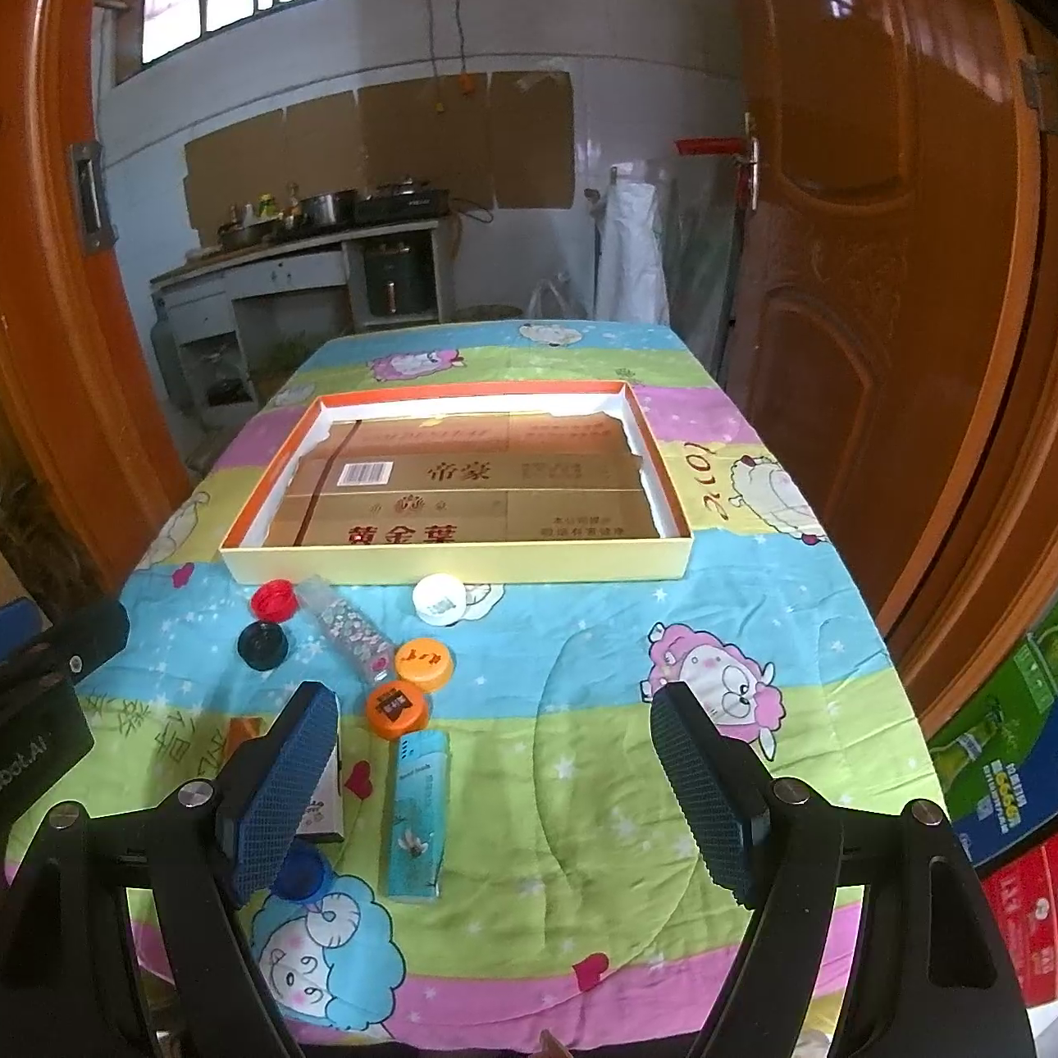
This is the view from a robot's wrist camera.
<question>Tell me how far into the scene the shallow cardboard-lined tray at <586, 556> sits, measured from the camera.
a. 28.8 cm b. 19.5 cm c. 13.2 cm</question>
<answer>a. 28.8 cm</answer>
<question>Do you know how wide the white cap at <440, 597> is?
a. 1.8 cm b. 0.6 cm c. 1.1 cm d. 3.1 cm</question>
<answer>d. 3.1 cm</answer>
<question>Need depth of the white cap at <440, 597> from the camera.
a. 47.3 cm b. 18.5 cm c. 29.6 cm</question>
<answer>c. 29.6 cm</answer>
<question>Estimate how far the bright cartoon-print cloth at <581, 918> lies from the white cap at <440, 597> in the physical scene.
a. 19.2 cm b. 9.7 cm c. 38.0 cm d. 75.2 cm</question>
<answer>a. 19.2 cm</answer>
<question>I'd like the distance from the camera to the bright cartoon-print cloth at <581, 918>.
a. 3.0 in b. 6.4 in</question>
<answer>b. 6.4 in</answer>
